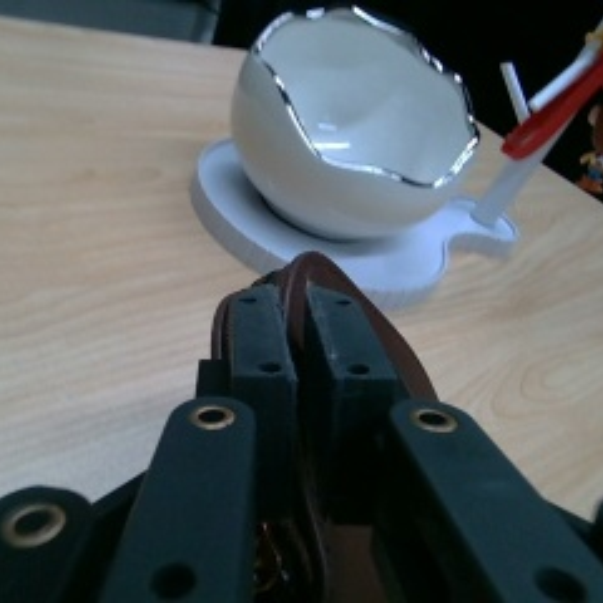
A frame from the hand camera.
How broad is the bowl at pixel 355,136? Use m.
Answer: That'd be about 0.124 meters.
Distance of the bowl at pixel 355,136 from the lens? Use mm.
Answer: Looks like 355 millimeters.
